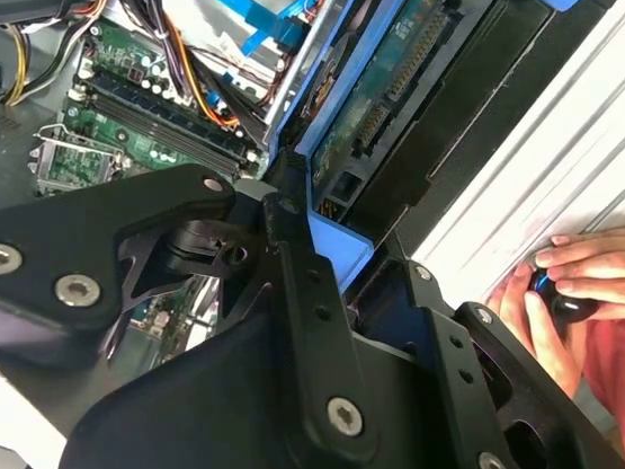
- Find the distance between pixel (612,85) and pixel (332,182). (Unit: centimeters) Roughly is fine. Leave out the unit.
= 37
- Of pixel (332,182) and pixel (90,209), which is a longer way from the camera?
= pixel (332,182)
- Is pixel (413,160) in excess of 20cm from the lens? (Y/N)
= N
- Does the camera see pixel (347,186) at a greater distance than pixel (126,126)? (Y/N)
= N
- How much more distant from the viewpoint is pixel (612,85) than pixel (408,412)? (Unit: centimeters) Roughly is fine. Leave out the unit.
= 30
